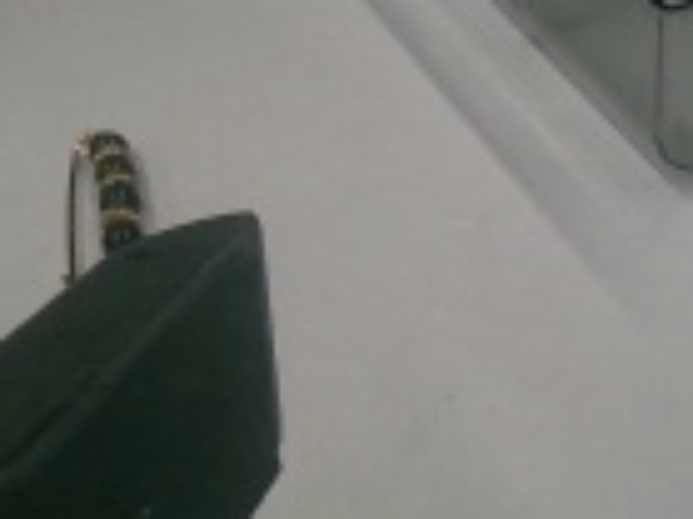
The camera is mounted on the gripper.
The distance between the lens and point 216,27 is 273 mm.
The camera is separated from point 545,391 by 184 mm.
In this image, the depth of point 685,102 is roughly 199 mm.
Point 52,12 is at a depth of 286 mm.
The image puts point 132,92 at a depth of 259 mm.
